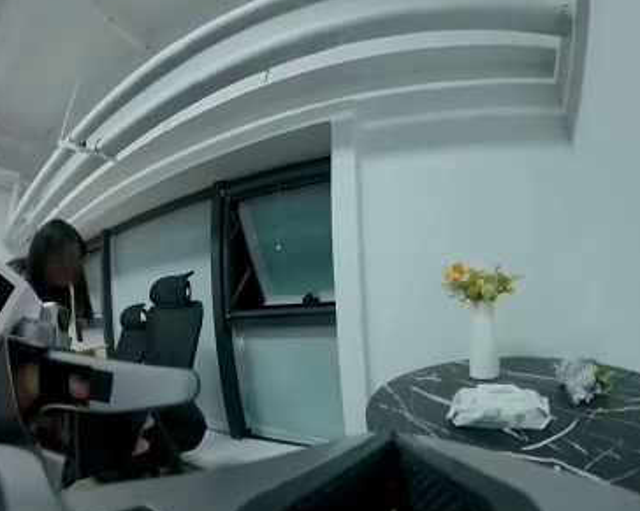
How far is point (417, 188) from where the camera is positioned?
3.491ft

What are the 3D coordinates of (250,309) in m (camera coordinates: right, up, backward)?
(-0.460, -0.342, -1.762)

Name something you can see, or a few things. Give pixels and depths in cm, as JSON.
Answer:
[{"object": "wet wipes pack", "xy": [500, 408], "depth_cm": 34.8}]

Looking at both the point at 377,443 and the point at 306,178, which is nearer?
the point at 377,443

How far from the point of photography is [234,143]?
148.6 cm

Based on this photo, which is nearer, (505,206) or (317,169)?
(505,206)

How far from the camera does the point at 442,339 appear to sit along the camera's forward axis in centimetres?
92.7

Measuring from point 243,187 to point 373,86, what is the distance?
38.40 inches

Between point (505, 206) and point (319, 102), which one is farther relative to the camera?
point (319, 102)

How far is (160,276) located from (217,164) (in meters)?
1.115

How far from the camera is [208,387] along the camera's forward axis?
1.816m

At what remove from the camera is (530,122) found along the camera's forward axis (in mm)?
895

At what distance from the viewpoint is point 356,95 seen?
49.84 inches

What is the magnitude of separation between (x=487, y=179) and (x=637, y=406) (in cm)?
94.9

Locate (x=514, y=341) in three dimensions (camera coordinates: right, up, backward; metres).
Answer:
(0.735, -0.316, -0.796)

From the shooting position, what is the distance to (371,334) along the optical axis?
1.061 m

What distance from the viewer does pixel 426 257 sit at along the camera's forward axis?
1.006m

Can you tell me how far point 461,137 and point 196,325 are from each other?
4.723 ft
